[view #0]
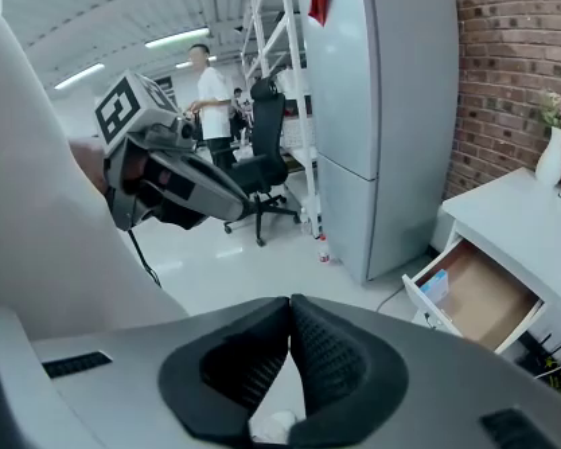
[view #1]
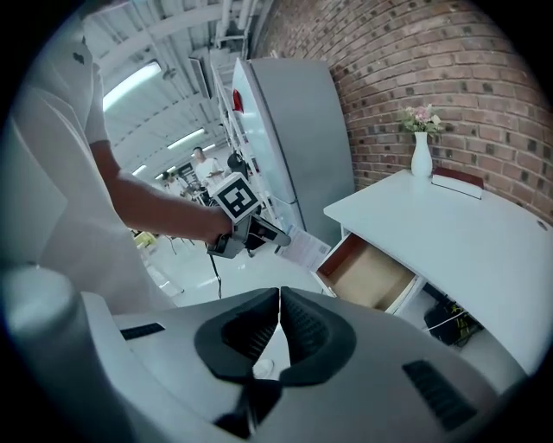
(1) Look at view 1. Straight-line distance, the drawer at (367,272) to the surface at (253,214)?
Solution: Approx. 0.5 metres.
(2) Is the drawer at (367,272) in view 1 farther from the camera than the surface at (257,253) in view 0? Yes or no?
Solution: No.
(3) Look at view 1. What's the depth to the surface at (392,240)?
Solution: Approx. 0.3 metres.
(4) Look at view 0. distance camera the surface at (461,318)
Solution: Approx. 0.5 metres.
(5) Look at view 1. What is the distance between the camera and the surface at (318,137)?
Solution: Approx. 0.7 metres.
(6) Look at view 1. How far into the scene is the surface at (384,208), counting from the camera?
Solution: Approx. 0.4 metres.
